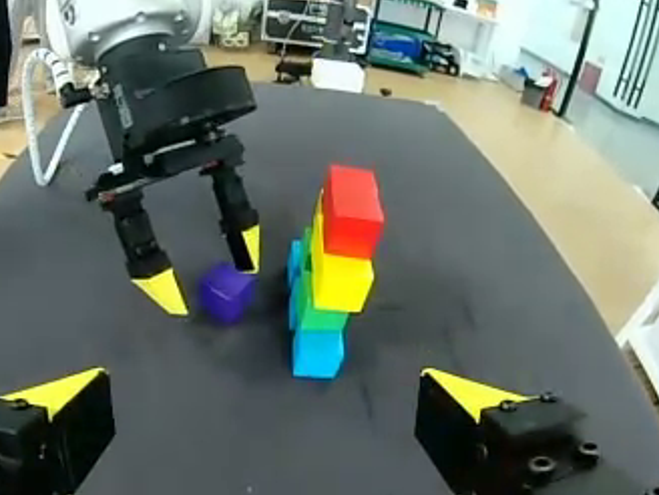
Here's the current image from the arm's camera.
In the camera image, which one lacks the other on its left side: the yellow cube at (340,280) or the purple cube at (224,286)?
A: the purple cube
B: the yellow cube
A: the purple cube
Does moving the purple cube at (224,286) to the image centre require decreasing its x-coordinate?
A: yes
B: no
B: no
